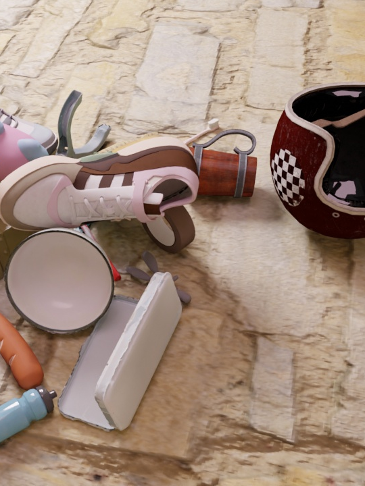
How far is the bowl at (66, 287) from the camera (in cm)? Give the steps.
Opposite edges: (4, 280), (114, 280)
Physical span ~ 15.7 cm
Span in pixels = 114 - 4 = 110 px
Focal length ~ 620 px
Depth = focal length * physical span / span in pixels = 620 * 15.7 / 110 = 88.5 cm
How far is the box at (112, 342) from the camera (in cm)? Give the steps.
Opposite edges: (159, 271), (87, 424)
Physical span ~ 22.0 cm
Span in pixels = sqrt((159 - 87)**2 + (424 - 271)**2) = 169 px
Depth = focal length * physical span / span in pixels = 620 * 22.0 / 169 = 80.7 cm
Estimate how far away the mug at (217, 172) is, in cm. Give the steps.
Opposite edges: (224, 130), (224, 195)
Physical span ~ 10.9 cm
Span in pixels = 195 - 130 = 65 px
Depth = focal length * physical span / span in pixels = 620 * 10.9 / 65 = 104.0 cm
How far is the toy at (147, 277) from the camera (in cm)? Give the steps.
Opposite edges: (141, 254), (187, 305)
Physical span ~ 10.1 cm
Span in pixels = sqrt((187 - 141)**2 + (305 - 254)**2) = 69 px
Depth = focal length * physical span / span in pixels = 620 * 10.1 / 69 = 90.8 cm
